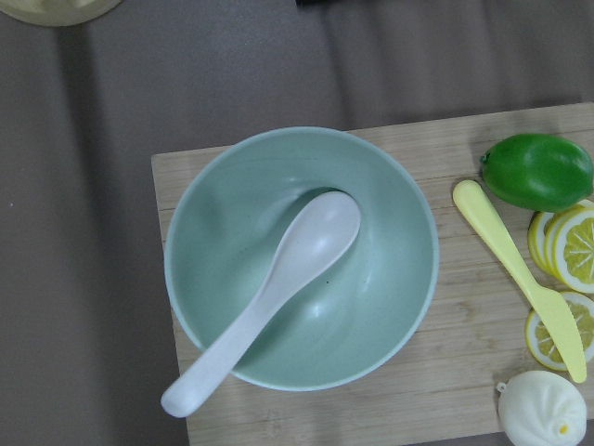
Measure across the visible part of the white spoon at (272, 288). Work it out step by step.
True size: about 14.9 cm
Endpoints: (165, 411), (352, 198)
Size in the image = sqrt((352 - 165)^2 + (411 - 198)^2) = 283 px
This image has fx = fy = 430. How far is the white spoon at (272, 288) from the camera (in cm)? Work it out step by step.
Depth = focal length * true size / size in the image = 430 * 14.9 / 283 = 22.6 cm
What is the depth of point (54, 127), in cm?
32.4
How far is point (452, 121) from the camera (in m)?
0.32
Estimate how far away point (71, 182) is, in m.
0.33
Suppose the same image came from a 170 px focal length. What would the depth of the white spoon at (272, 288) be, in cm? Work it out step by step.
Depth = focal length * true size / size in the image = 170 * 14.9 / 283 = 9.0 cm
